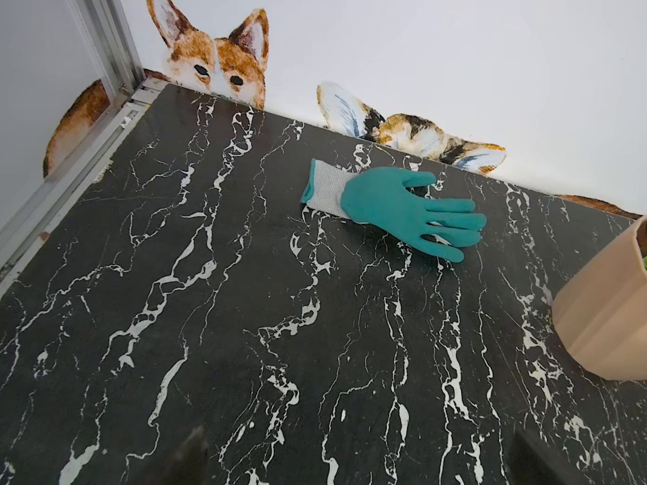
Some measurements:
distance gripper fingertips→the pot at pixel <620, 329>?

296 mm.

How far do the arm's fingertips sit from the glove at pixel <370, 198>?

299 mm.

